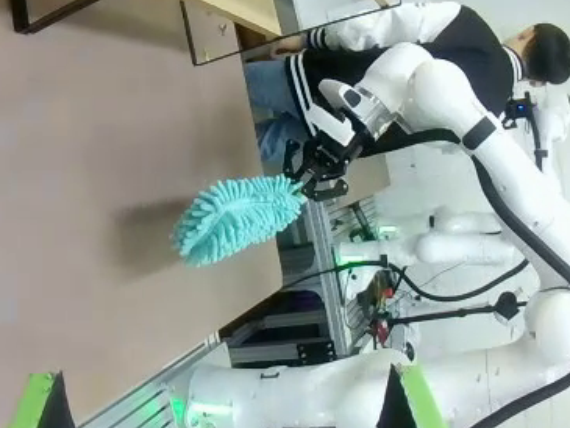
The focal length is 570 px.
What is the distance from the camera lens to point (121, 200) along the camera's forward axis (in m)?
0.69

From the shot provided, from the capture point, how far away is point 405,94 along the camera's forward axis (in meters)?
0.89

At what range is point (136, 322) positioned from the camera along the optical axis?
0.68m

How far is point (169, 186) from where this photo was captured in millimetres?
808

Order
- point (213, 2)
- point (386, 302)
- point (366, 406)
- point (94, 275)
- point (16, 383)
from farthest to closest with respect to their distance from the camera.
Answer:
point (386, 302)
point (366, 406)
point (213, 2)
point (94, 275)
point (16, 383)

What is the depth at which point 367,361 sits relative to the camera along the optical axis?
956 millimetres

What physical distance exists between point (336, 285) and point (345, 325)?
0.16 m

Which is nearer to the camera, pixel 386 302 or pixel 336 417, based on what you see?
pixel 336 417

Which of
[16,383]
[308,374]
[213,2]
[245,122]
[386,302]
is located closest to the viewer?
[16,383]

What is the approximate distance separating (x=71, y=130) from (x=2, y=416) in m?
0.33

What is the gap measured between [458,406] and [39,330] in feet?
2.21

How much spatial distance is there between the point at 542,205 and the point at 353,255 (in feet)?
4.33

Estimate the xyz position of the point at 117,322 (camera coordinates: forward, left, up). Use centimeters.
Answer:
(64.9, 19.8, -13.0)

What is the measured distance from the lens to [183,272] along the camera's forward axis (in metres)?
0.80

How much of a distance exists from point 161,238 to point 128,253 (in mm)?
78

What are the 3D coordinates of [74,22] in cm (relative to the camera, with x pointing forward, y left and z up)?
(65.3, 26.0, 24.4)

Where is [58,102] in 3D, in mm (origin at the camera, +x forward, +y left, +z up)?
(610, 258, 131)

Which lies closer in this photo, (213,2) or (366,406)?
(213,2)

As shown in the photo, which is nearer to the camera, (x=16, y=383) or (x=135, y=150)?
(x=16, y=383)

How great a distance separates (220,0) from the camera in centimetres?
68.5

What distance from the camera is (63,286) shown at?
1.876 ft

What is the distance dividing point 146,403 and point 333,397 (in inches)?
12.28

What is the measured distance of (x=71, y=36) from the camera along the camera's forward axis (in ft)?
2.12
